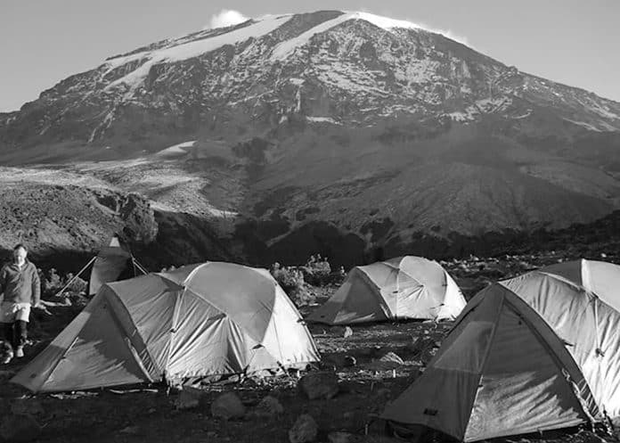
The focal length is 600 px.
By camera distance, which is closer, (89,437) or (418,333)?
(89,437)

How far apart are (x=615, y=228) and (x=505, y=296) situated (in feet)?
93.1

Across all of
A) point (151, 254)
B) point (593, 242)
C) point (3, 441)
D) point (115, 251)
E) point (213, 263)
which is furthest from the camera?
point (151, 254)

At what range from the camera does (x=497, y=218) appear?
245 ft

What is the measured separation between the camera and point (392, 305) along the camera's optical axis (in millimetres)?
16062

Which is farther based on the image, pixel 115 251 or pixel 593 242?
pixel 593 242

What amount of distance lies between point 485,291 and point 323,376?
105 inches

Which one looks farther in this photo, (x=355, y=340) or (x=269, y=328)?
(x=355, y=340)

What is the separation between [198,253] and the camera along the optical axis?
6594 cm

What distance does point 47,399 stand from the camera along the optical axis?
28.8 feet

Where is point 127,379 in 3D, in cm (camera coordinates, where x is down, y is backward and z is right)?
(241, -912, -279)

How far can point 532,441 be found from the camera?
6.67m

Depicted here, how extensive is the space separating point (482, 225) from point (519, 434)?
6904 cm

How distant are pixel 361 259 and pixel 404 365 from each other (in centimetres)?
5669

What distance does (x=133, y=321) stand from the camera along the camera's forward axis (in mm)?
9477

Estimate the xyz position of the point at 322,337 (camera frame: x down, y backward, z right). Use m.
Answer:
(2.80, -14.42, 0.31)

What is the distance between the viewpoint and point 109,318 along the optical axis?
966cm

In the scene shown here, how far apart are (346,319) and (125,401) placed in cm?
806

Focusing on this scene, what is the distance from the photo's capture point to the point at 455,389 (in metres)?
6.95

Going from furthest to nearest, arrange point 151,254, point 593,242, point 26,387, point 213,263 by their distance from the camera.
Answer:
point 151,254
point 593,242
point 213,263
point 26,387

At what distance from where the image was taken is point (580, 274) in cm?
804

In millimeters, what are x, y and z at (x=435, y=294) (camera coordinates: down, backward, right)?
(2037, -16625, 3490)

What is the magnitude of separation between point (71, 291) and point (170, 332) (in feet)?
48.3
